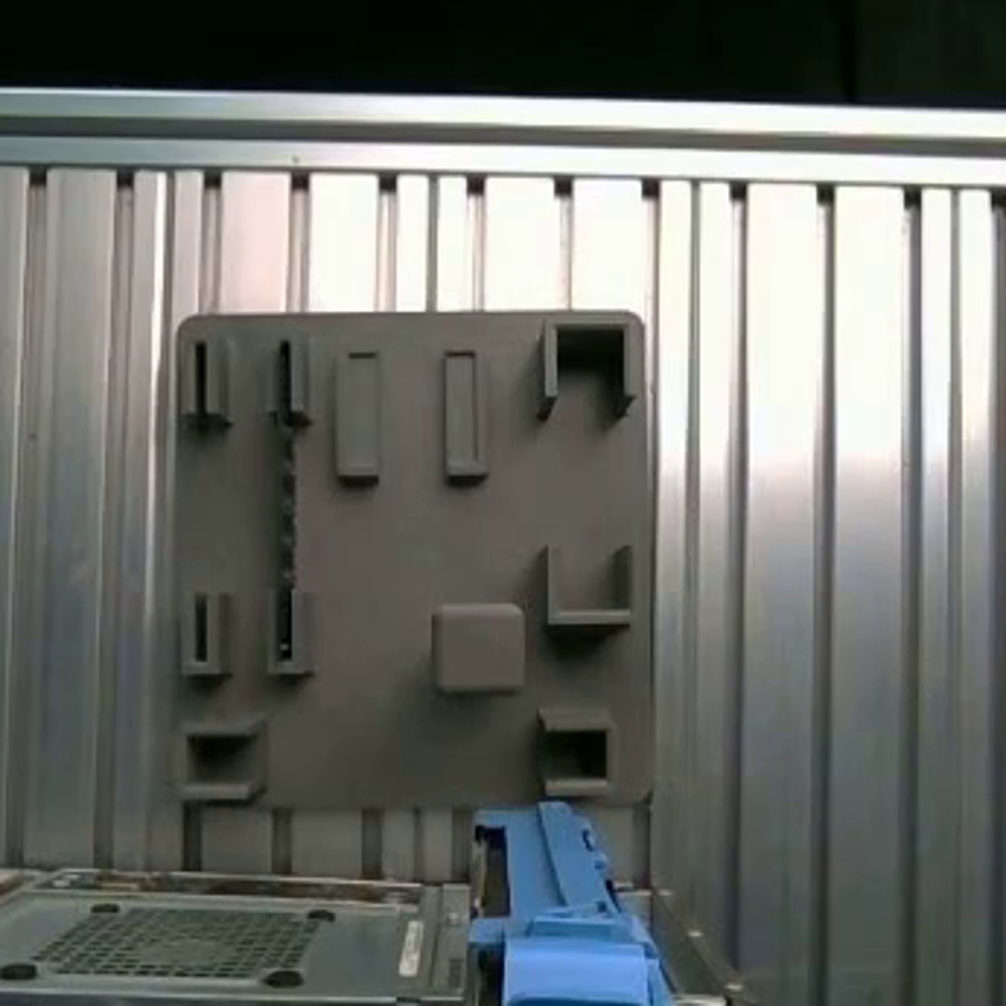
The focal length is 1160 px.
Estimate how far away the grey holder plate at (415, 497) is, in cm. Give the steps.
True span: about 21.5 cm
Edge pixels: (410, 317), (416, 807)
Apparent span = sqrt((416 - 410)^2 + (807 - 317)^2) = 490 px
Depth = focal length * true span / apparent span = 1160 * 21.5 / 490 = 50.9 cm
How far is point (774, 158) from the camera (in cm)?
52.2
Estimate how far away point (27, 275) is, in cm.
52.0
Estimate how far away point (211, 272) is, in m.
0.519
